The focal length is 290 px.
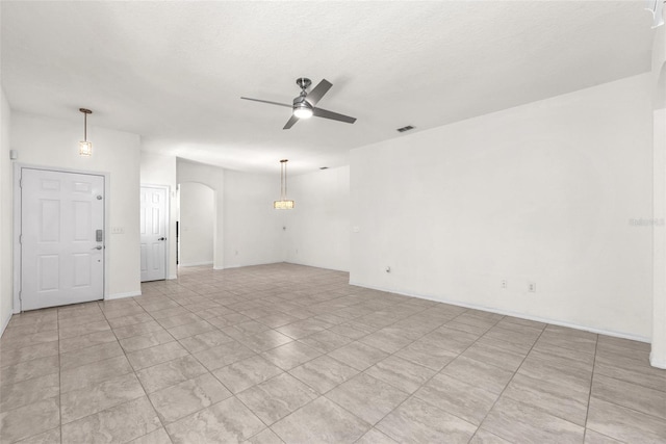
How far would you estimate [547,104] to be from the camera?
12.2 ft

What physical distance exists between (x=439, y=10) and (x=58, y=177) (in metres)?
5.63

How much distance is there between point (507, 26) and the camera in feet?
7.79

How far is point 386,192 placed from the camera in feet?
18.3

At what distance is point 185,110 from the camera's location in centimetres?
405

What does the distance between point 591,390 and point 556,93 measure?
328 cm

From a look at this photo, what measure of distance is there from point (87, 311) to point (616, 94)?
24.6 feet

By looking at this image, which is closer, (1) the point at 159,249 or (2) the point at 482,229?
(2) the point at 482,229

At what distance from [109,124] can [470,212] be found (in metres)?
5.87

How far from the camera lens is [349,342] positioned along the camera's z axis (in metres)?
3.18

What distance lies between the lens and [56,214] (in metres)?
4.46

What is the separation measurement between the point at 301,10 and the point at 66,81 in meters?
2.95

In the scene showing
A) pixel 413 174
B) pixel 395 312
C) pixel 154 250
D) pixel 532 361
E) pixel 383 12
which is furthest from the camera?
pixel 154 250

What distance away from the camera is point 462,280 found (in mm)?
4516

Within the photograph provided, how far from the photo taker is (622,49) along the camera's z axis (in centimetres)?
271

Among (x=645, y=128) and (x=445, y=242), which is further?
(x=445, y=242)

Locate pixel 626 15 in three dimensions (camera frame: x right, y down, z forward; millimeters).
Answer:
(2312, -1628, 2264)

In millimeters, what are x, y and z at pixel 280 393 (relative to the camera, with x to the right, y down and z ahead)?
(-406, 1327, 2225)

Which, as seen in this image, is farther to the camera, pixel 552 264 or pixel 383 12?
pixel 552 264

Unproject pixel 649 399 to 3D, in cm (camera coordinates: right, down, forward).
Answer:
(236, 133, 214)

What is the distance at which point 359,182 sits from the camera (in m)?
6.05

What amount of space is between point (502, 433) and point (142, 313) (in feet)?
14.8

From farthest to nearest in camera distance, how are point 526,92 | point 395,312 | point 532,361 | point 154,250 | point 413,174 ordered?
point 154,250 > point 413,174 > point 395,312 > point 526,92 > point 532,361
